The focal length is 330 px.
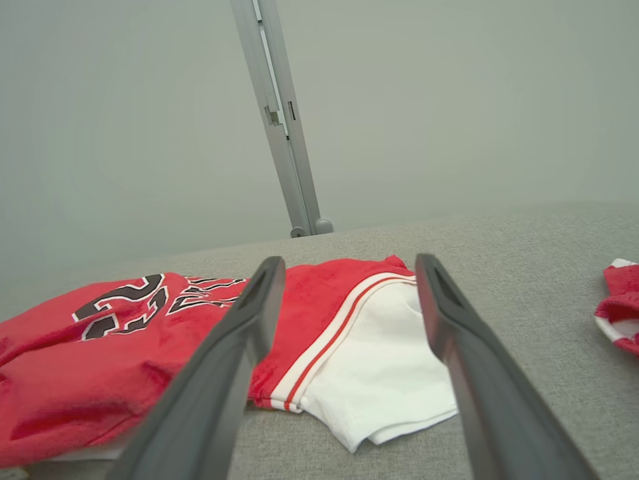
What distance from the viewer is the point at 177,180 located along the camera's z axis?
28.39 inches

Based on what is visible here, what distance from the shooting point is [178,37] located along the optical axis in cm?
59.0

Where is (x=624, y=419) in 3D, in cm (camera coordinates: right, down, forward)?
(16.6, 9.8, 16.3)

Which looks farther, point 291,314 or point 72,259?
point 72,259

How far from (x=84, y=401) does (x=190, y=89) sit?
0.593 m

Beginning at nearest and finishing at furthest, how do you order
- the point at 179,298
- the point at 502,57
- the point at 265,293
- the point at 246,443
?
the point at 265,293
the point at 246,443
the point at 179,298
the point at 502,57

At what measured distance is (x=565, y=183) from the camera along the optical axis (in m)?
0.664

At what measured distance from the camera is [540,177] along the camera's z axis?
2.174ft

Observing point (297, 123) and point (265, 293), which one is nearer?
point (265, 293)

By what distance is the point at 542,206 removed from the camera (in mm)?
403

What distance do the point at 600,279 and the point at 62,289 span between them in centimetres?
59.5

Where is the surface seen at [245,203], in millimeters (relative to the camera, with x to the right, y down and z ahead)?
(-164, -80, 738)

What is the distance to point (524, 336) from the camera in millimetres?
223

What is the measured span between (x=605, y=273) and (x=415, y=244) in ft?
0.558

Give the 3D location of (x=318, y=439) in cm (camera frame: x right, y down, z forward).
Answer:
(0.0, 11.7, 19.2)

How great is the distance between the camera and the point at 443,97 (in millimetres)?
609

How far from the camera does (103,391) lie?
0.616 feet

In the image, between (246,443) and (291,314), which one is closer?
(246,443)

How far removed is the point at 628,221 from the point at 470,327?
399mm

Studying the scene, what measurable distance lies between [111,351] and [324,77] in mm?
561

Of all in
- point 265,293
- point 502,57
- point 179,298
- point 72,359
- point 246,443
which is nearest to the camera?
point 265,293

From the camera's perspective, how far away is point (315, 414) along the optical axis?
0.200 metres
